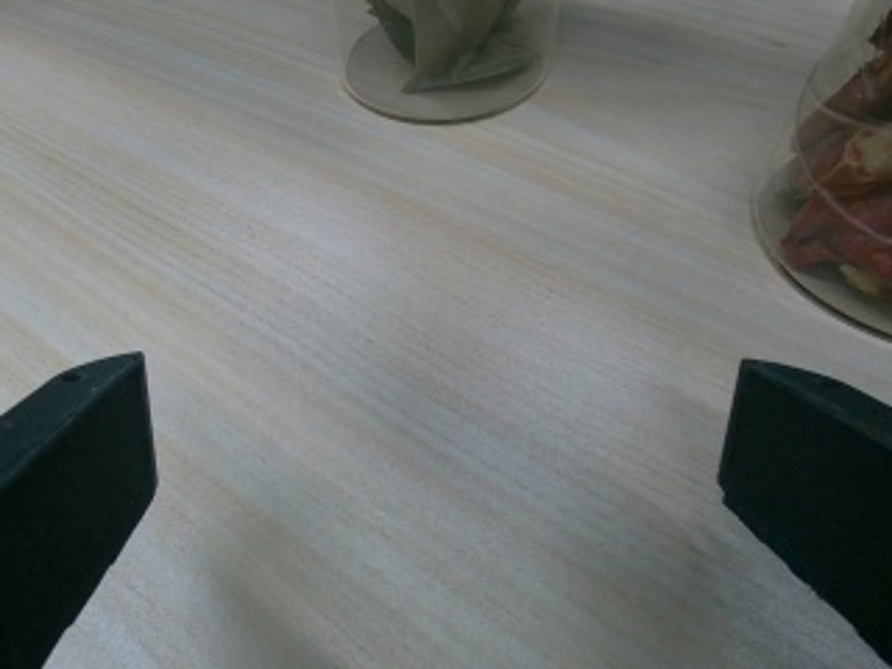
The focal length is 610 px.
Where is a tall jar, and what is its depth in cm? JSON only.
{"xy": [444, 57], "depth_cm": 16.0}
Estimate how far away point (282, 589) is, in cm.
10.4
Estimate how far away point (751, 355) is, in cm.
12.1
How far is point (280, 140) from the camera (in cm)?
17.2
